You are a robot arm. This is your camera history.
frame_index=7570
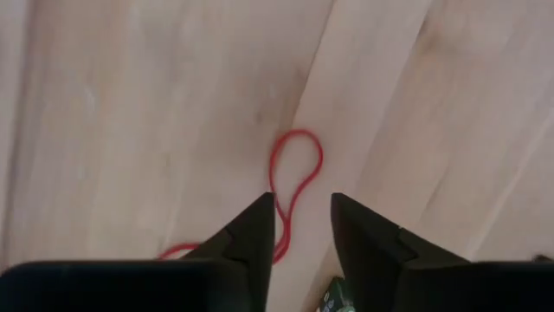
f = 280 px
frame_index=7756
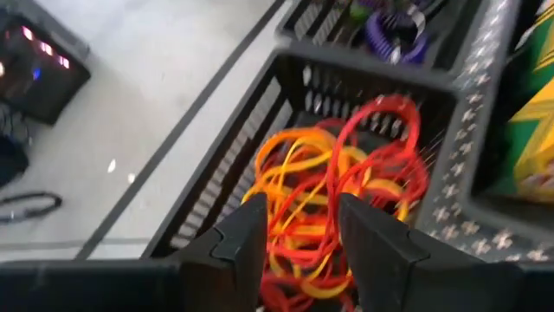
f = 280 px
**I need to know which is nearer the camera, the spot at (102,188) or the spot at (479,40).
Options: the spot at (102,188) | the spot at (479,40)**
the spot at (479,40)

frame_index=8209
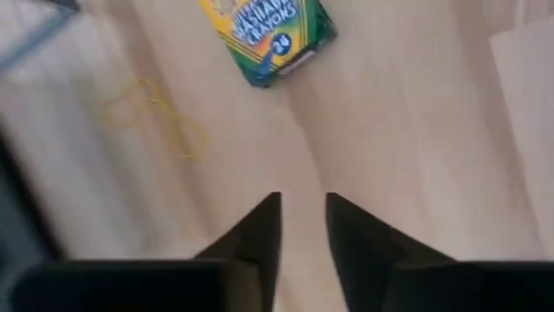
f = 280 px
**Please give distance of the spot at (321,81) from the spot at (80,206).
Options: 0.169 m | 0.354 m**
0.354 m

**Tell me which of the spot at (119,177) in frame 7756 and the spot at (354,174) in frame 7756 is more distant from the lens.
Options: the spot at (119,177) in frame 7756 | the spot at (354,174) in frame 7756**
the spot at (119,177) in frame 7756

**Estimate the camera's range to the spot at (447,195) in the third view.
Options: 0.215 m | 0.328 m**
0.215 m

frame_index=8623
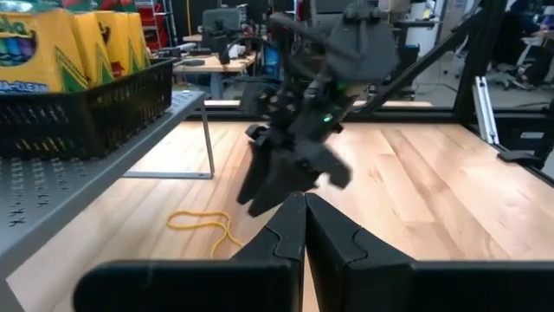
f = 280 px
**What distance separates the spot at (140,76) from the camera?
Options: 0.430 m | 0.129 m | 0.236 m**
0.236 m

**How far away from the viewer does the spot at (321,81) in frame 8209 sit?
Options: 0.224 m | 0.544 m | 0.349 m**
0.224 m

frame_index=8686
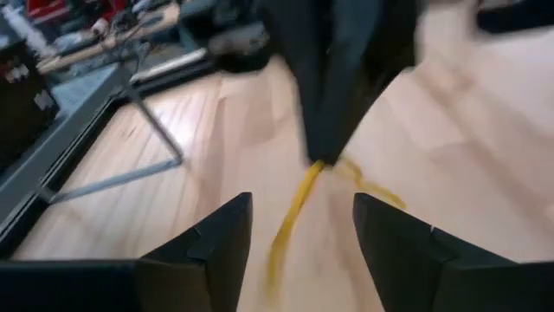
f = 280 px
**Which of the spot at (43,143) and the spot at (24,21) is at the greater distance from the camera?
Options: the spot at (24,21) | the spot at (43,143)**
the spot at (24,21)

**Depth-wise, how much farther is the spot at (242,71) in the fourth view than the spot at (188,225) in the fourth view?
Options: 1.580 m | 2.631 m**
1.580 m

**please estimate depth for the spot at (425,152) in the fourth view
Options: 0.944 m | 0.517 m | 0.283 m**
0.517 m

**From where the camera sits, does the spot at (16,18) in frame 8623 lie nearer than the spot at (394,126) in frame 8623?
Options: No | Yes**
Yes

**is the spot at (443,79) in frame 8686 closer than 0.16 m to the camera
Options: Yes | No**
No

